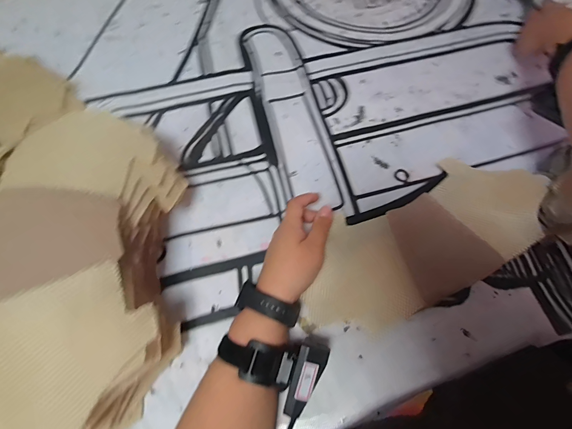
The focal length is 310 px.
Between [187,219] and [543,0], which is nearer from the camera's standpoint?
[187,219]

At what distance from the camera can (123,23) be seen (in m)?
0.564

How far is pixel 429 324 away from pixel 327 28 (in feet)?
1.642

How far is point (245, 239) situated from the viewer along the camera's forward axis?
0.396 metres

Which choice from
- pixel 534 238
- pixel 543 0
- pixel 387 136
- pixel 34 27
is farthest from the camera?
pixel 34 27

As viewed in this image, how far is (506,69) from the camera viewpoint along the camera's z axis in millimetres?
509

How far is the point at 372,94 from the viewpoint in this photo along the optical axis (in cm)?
48.7

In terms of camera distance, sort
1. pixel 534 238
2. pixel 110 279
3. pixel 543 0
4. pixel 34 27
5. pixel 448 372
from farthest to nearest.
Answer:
pixel 34 27 > pixel 543 0 > pixel 534 238 > pixel 448 372 > pixel 110 279

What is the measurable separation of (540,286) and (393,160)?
0.237m

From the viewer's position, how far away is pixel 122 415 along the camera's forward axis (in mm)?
314

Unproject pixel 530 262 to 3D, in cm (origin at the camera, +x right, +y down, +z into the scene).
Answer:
(30.9, 6.0, 38.8)

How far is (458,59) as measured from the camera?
0.508m

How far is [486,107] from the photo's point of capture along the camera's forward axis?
478mm

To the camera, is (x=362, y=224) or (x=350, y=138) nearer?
(x=362, y=224)

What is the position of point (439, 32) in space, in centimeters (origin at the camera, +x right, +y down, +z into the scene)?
(27.1, -32.1, 54.3)

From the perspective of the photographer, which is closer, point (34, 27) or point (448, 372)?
point (448, 372)

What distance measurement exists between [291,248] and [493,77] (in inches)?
18.16

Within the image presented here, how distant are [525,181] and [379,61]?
286 millimetres

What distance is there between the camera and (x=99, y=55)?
1.729 feet

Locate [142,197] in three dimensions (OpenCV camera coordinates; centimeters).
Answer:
(-15.1, -1.8, 32.5)

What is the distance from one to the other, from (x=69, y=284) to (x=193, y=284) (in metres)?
0.137

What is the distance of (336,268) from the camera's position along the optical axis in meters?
0.366

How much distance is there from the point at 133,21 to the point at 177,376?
601 millimetres
